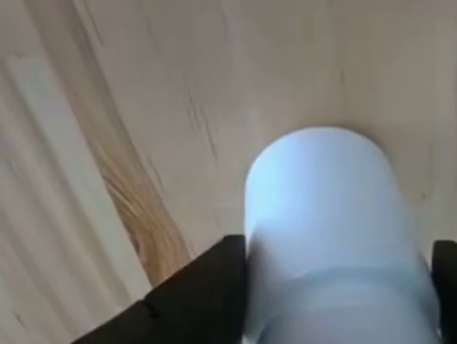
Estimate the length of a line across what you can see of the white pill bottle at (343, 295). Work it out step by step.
Physical span ≈ 3.5 cm
Endpoints: (248, 305), (433, 286)
Span in pixels = √((433 - 248)² + (305 - 286)²) = 186 px
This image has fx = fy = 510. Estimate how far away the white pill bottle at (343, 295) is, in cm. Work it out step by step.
Depth = focal length · physical span / span in pixels = 510 · 3.5 / 186 = 9.6 cm
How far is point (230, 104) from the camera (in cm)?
13.0
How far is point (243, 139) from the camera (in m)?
0.14
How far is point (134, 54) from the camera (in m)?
0.12
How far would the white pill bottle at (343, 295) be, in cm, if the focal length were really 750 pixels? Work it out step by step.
Depth = focal length · physical span / span in pixels = 750 · 3.5 / 186 = 14.1 cm
